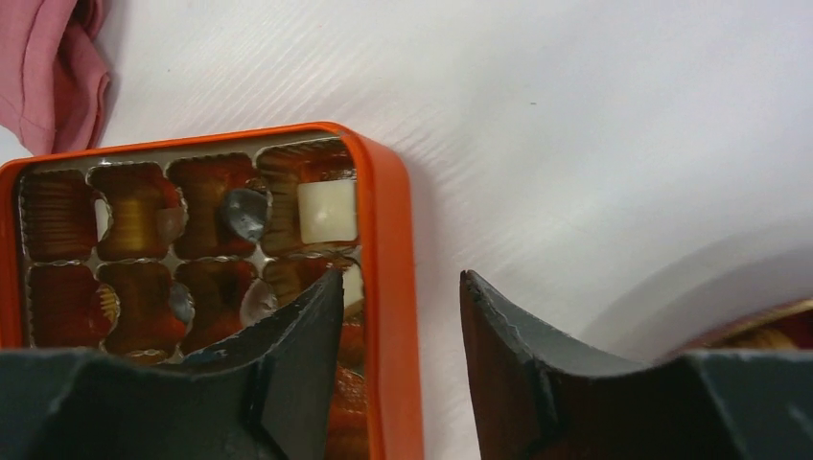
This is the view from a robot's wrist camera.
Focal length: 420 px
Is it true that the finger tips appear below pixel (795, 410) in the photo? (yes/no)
no

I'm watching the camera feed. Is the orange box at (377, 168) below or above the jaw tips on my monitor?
above

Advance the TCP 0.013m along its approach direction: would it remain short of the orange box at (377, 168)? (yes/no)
yes

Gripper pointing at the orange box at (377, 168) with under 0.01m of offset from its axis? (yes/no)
no

